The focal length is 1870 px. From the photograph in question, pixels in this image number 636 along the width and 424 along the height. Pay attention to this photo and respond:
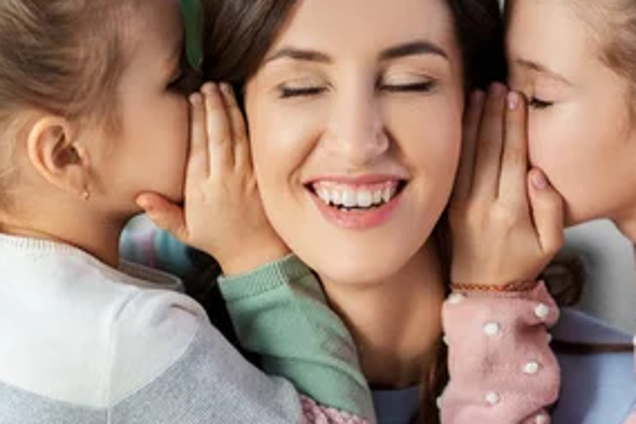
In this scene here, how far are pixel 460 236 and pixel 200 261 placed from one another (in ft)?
0.81

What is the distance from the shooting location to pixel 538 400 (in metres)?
1.36

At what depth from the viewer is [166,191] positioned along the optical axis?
1.41 metres

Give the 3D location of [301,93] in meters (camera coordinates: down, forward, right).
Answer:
(-0.09, 1.37, -0.01)

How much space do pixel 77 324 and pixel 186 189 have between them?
0.46 ft

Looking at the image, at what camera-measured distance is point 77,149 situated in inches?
54.8

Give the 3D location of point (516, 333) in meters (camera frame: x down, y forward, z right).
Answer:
(0.09, 1.37, 0.15)

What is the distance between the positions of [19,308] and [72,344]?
0.21ft

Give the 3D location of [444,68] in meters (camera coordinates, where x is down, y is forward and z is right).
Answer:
(-0.10, 1.37, 0.09)

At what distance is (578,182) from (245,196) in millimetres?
249

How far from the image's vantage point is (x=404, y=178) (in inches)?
53.4

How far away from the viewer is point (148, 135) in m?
1.39

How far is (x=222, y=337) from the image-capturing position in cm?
134

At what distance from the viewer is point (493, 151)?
1397 millimetres

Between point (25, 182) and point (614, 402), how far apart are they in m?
0.47

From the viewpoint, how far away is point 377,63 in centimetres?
135

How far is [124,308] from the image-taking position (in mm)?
1316

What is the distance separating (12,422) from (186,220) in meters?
0.20
